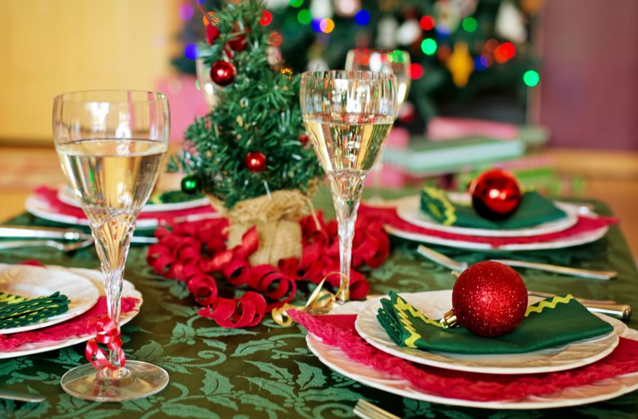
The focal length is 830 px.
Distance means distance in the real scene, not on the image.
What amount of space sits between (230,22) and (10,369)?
56cm

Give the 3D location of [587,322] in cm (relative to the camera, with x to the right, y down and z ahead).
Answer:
(25, 11, 78)

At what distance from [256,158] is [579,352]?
47 cm

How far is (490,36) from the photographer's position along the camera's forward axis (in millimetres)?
5483

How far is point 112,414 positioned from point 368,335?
0.24m

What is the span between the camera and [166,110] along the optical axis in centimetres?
74

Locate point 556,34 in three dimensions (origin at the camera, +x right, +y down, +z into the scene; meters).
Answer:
(1.68, -1.23, 5.90)

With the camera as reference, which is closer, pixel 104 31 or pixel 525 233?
pixel 525 233

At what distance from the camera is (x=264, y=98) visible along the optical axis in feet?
3.48

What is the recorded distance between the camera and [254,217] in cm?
108

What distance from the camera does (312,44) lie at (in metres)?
5.42

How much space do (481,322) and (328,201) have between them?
852 millimetres

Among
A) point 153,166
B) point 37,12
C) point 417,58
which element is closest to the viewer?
point 153,166

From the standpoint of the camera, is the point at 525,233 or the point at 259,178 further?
the point at 525,233

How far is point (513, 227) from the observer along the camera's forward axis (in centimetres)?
130

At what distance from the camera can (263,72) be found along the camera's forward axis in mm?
1075

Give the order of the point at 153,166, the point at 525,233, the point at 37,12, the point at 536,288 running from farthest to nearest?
the point at 37,12, the point at 525,233, the point at 536,288, the point at 153,166

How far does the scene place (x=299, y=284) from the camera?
1.08m

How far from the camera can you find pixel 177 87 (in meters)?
5.49

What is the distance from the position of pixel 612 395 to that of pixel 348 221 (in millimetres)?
390

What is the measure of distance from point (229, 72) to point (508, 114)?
5140mm

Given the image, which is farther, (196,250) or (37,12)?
(37,12)

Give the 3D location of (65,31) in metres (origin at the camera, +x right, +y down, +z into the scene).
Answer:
(-2.01, -1.41, 6.53)
